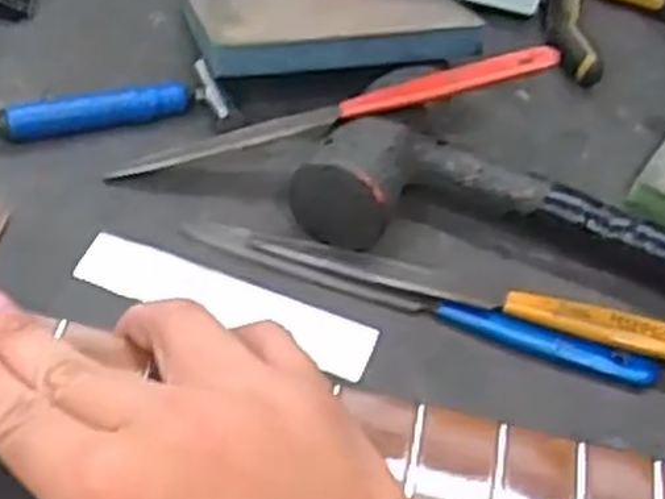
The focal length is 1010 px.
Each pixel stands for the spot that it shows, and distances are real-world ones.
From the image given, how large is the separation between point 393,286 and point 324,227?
36mm

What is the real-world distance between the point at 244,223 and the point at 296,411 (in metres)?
0.140

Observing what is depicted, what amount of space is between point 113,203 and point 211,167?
0.045 meters

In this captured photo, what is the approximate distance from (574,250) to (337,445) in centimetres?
18.4

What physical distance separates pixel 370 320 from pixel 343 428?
98 mm

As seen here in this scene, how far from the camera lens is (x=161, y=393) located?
289 mm

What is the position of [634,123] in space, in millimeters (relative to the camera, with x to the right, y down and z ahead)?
(139, -58, 503)

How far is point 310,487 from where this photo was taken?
28.1 cm

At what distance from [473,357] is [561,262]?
72 millimetres

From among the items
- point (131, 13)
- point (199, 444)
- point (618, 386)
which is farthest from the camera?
point (131, 13)

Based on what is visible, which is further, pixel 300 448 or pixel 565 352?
pixel 565 352

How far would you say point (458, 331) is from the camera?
402 mm

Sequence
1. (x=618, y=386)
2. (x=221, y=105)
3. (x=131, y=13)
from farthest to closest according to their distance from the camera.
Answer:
(x=131, y=13) > (x=221, y=105) > (x=618, y=386)

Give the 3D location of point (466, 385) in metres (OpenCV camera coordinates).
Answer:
(0.049, 0.051, 0.385)

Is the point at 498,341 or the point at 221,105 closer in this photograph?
the point at 498,341

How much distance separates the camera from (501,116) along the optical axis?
490 millimetres

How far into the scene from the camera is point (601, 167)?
0.479 metres

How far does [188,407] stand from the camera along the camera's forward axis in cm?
28.4

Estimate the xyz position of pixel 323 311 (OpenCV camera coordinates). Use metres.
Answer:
(-0.004, 0.024, 0.396)

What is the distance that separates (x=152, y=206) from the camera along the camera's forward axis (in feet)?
1.378

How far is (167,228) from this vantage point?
1.358ft

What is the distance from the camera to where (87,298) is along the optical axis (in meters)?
0.386

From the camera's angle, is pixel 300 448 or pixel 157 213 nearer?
pixel 300 448
